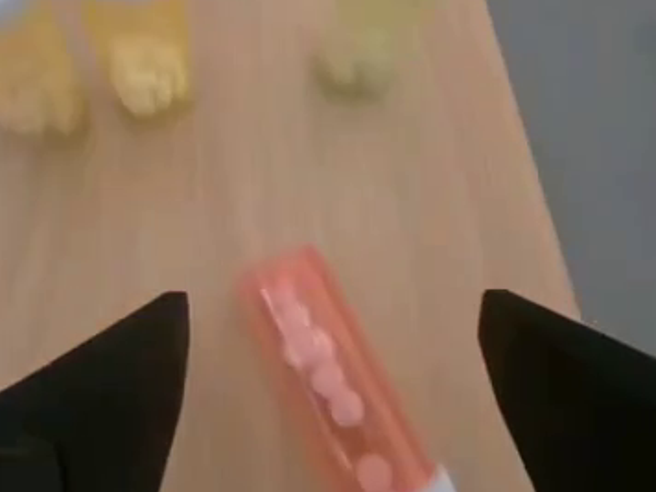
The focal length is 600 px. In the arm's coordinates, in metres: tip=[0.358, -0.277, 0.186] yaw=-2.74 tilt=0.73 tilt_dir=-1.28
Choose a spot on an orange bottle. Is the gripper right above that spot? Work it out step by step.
Orange bottle: at (339, 402)
Spot straight below the gripper: (299, 348)
Gap right in the image ≈ 0.011 m
Gap up in the image ≈ -0.013 m
Image right, in the arm's axes = (cos(yaw), sin(yaw)) = (cos(-2.74), sin(-2.74)) = (-0.920, -0.391)
Image up, in the arm's axes = (-sin(yaw), cos(yaw)) = (0.391, -0.920)
Move = gap right × image right + gap up × image up = 0.011 × (-0.920, -0.391) + (-0.013) × (0.391, -0.920) = (-0.015, 0.008) m
Target = tip + move = (0.358, -0.277) + (-0.015, 0.008) = (0.343, -0.269) m
Length of the move = √((-0.015)² + 0.008²) = 0.017 m
Lined up (within 0.02 m)? 0.017 < 0.02, so yes
